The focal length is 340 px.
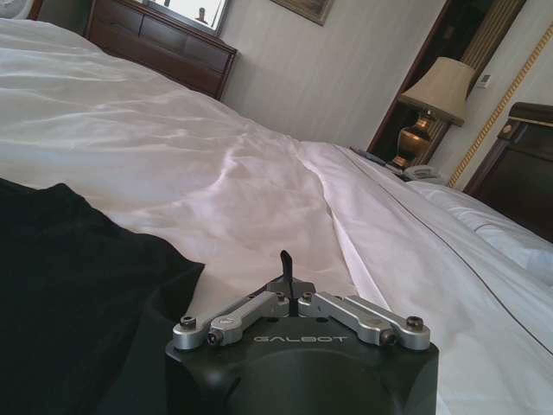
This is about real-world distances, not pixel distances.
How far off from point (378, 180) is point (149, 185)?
2.214 ft

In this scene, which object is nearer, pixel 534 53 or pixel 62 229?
pixel 62 229

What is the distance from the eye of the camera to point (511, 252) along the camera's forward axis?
1001mm

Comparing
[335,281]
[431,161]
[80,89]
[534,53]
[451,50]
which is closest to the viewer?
[335,281]

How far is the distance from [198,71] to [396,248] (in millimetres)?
2635

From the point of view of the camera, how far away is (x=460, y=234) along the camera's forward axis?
26.12 inches

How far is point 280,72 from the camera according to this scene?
10.477 feet

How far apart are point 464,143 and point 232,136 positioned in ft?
5.512

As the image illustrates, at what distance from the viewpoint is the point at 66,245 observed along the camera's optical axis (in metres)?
0.295

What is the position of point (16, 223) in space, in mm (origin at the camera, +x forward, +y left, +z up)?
(292, 223, -12)

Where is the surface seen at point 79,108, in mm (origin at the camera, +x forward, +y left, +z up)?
(609, 350, 184)

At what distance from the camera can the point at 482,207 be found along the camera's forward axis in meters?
1.416

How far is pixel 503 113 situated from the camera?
1838 millimetres

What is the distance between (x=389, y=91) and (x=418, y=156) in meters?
1.353

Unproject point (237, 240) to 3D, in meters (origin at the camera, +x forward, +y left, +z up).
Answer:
(0.429, 0.045, -0.039)

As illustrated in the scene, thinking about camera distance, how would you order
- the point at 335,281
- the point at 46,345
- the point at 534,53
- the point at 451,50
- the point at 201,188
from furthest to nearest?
the point at 451,50 → the point at 534,53 → the point at 201,188 → the point at 335,281 → the point at 46,345

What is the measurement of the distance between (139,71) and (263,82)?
2136 millimetres

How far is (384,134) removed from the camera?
331.7cm

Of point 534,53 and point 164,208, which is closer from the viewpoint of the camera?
point 164,208

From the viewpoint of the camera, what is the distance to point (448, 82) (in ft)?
6.465

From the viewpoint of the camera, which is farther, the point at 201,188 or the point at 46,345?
the point at 201,188

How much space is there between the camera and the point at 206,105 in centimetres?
124.7

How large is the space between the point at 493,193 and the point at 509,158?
0.603 feet
